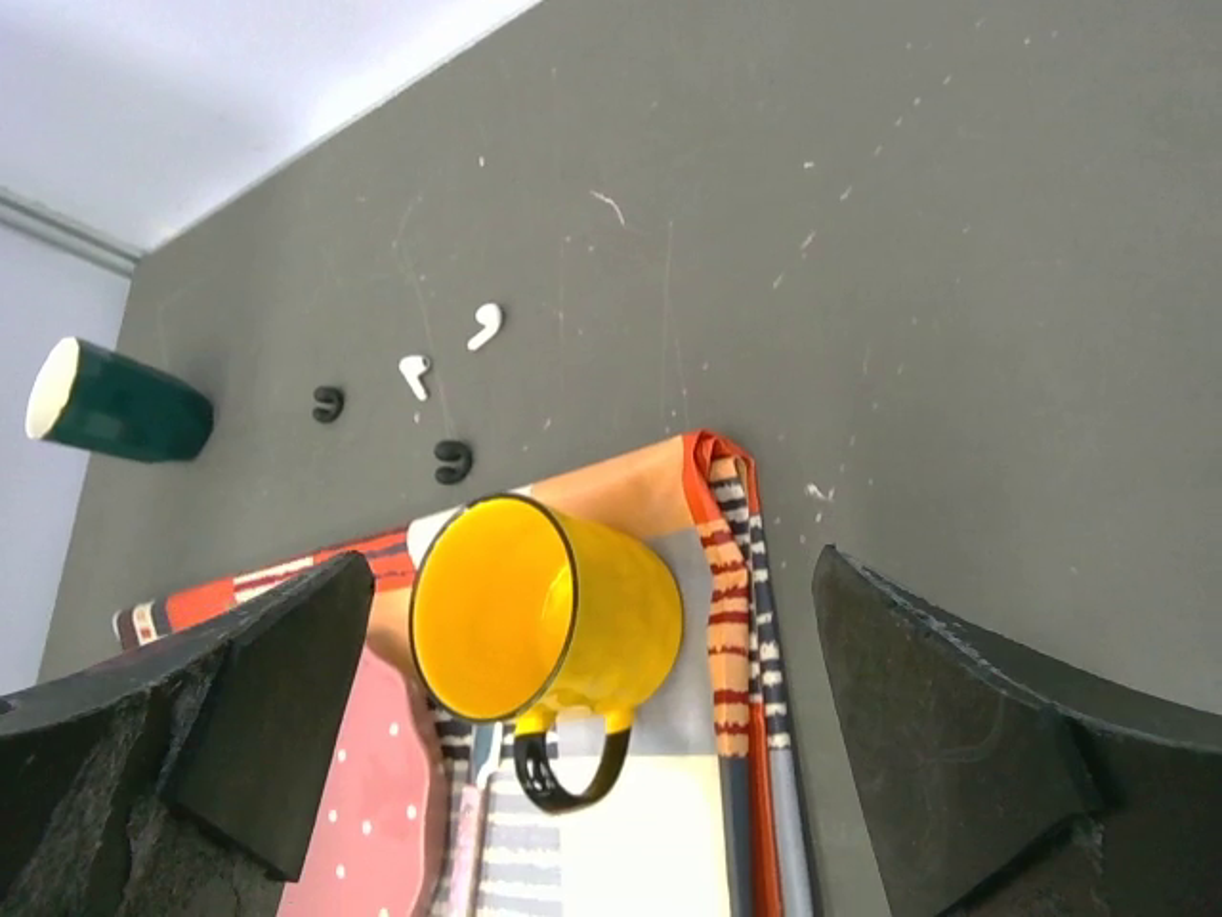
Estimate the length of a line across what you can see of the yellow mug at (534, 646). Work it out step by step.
Real span: about 10.7 cm
Opposite edges: (415, 588), (643, 700)
Apparent span = sqrt((643 - 415)^2 + (700 - 588)^2) = 254 px
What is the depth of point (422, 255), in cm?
53.0
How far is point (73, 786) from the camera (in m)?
0.065
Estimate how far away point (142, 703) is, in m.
0.076
